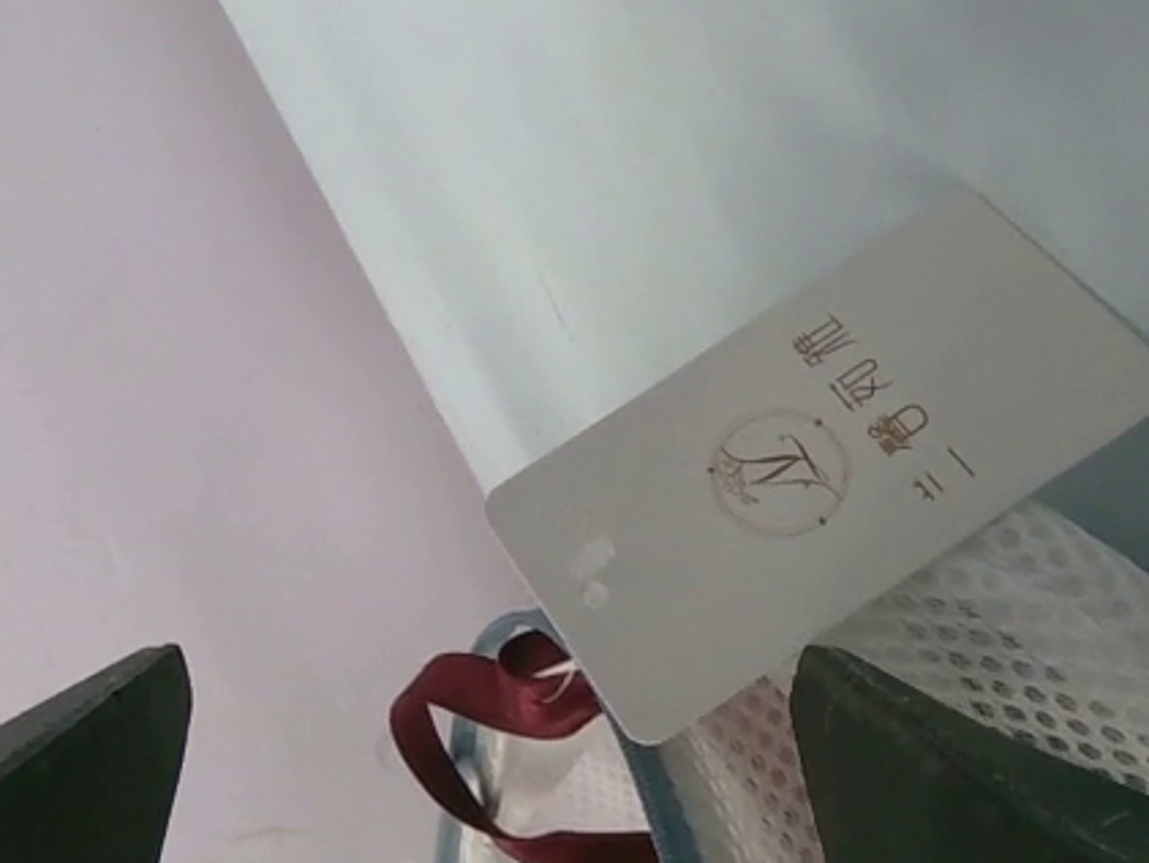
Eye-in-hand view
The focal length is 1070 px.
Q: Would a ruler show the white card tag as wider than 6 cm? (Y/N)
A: N.
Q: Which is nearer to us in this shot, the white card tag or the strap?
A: white card tag
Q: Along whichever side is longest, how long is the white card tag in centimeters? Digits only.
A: 9.5
